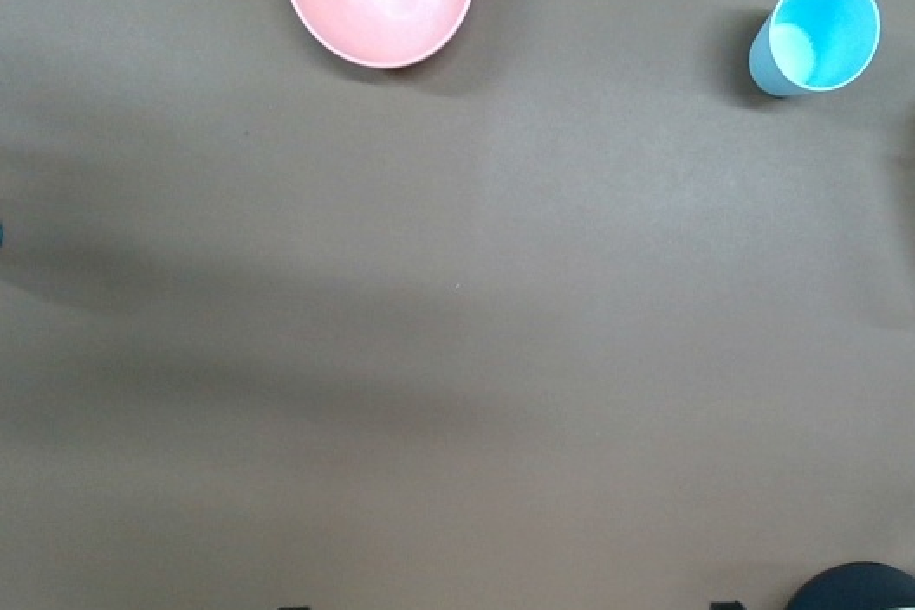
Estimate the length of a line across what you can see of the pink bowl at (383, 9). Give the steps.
Real size ≈ 12.2 cm
Edge pixels: (297, 8), (467, 8)
Size in the image = 467 - 297 = 170 px
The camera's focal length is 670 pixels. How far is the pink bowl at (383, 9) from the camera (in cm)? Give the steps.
Distance = focal length × real size / size in the image = 670 × 12.2 / 170 = 48.1 cm
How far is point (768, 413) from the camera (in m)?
0.601
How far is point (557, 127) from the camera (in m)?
0.543
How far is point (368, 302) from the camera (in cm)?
57.0
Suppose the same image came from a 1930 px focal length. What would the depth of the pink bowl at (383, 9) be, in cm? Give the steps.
Distance = focal length × real size / size in the image = 1930 × 12.2 / 170 = 138.5 cm
